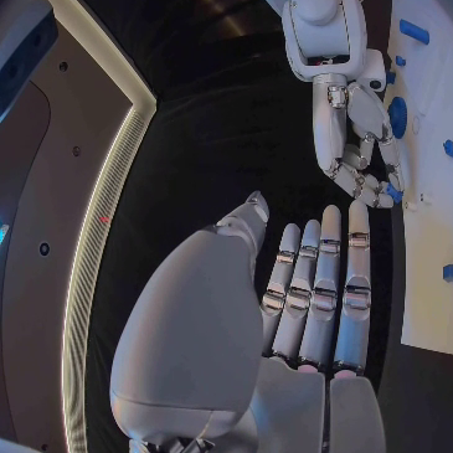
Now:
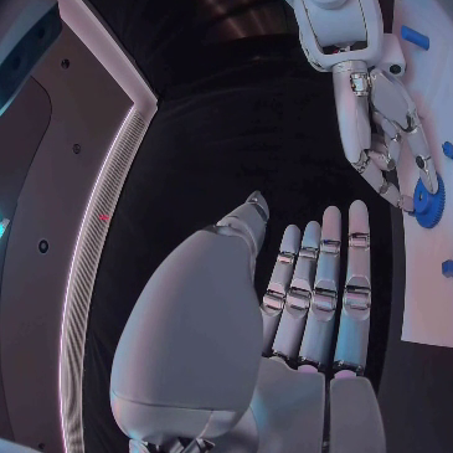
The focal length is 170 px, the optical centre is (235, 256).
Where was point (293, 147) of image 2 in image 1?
[292, 145]
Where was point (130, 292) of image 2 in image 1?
[131, 293]
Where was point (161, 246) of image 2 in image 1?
[162, 247]
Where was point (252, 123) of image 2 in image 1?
[251, 122]
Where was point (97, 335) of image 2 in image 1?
[99, 336]
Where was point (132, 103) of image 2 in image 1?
[131, 104]
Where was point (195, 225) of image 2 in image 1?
[195, 225]
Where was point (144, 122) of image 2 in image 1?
[143, 123]
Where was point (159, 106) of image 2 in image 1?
[158, 106]
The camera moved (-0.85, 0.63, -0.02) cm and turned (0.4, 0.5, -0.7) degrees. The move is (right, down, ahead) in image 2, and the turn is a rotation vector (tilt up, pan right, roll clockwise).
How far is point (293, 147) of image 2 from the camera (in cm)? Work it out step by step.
In image 1: (292, 145)
Lens distortion: too large to triangulate
Depth by eye: about 71.8 cm
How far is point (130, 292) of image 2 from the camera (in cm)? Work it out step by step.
In image 1: (131, 293)
Lens distortion: too large to triangulate
Depth by eye: about 87.8 cm
